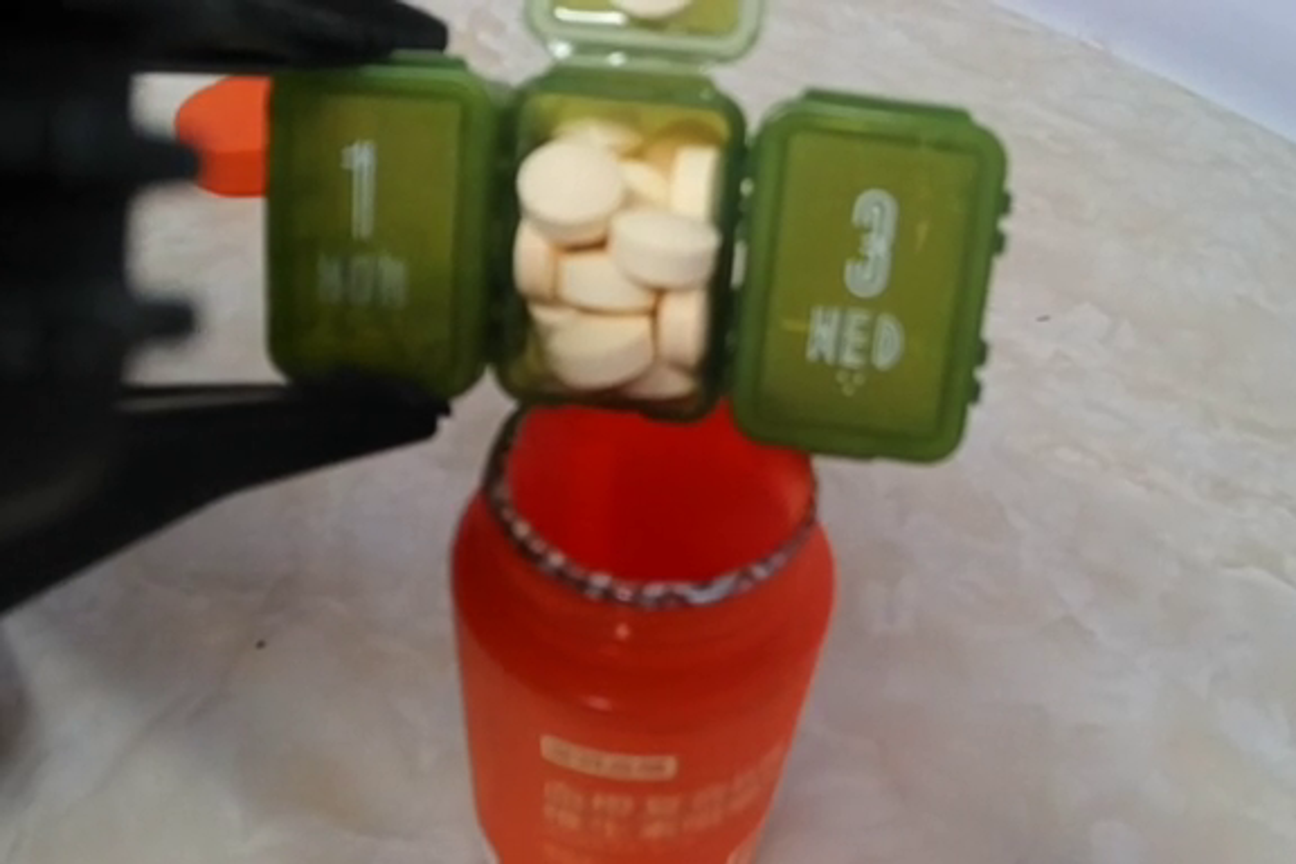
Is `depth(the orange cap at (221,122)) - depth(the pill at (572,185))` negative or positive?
positive

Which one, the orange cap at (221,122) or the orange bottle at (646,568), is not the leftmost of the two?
the orange bottle

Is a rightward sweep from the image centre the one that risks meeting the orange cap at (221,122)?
no

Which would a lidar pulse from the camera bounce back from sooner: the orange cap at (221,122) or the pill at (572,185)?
the pill

